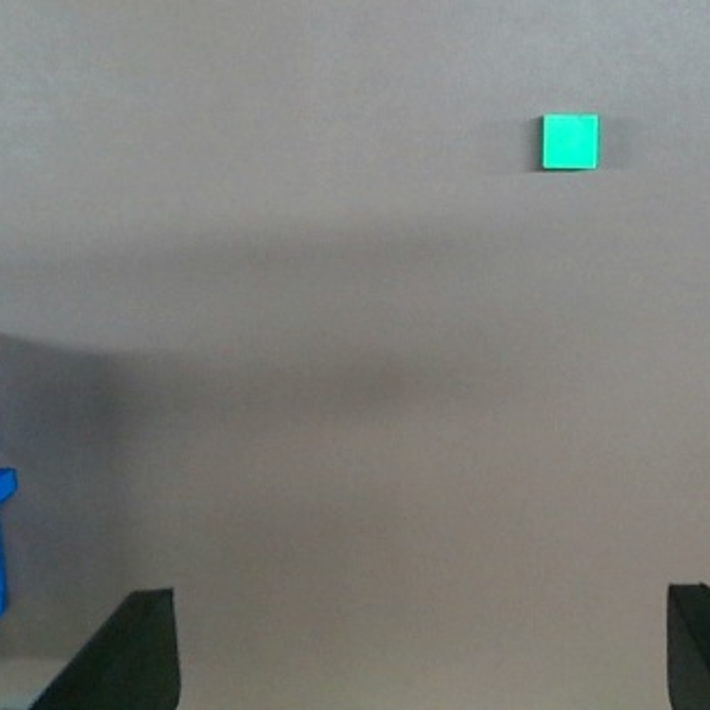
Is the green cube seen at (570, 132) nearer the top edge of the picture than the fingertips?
Yes.

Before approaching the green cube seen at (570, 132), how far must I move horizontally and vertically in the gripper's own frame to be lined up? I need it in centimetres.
Move 7.7 cm to the right and 12.3 cm up.

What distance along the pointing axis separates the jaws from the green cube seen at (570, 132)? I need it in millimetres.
Estimated 410 mm.

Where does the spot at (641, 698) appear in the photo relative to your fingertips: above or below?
The spot at (641, 698) appears below the fingertips in the photo.

